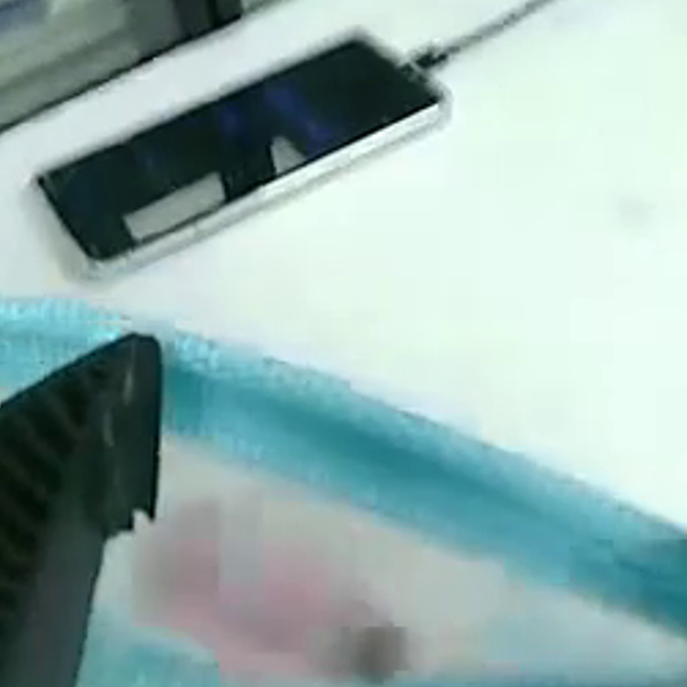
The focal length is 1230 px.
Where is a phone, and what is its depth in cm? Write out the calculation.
Location: (247, 146)
Endpoints: (60, 226), (418, 67)
Size in the image = √((418 - 60)² + (226 - 67)²) = 392 px
True size ≈ 16.4 cm
Depth = focal length × true size / size in the image = 1230 × 16.4 / 392 = 51.5 cm
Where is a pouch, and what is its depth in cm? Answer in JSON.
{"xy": [439, 600], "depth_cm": 33.6}
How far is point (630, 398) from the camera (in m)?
0.376
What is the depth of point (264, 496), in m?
0.375
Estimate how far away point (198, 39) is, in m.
0.602
